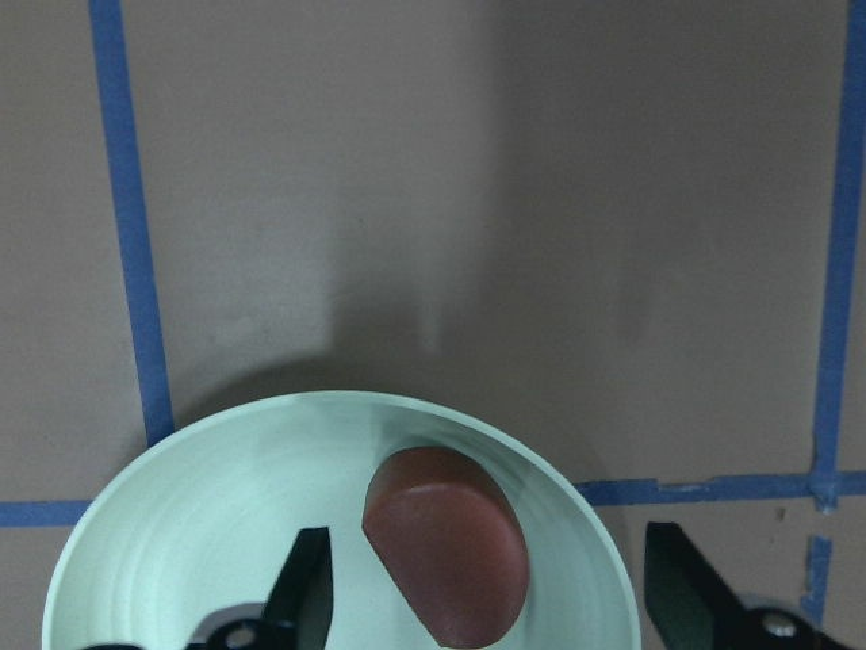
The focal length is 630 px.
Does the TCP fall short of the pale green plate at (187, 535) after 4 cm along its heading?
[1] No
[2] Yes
[2]
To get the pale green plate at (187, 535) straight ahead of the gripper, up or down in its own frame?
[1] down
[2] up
[1]
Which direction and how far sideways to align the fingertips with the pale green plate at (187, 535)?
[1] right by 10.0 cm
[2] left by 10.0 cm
[2]
